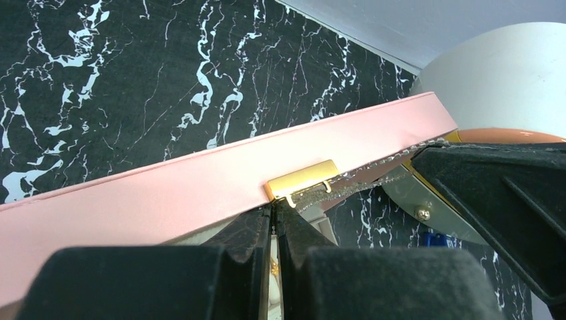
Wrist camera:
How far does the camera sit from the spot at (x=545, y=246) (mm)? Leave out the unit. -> 123
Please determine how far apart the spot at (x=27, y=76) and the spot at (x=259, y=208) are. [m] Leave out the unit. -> 0.315
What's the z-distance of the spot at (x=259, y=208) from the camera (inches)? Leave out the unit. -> 4.6
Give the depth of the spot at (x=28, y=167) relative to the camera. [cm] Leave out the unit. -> 27.3
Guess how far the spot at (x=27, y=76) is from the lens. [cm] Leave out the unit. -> 28.6
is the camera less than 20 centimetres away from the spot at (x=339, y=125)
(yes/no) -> Yes
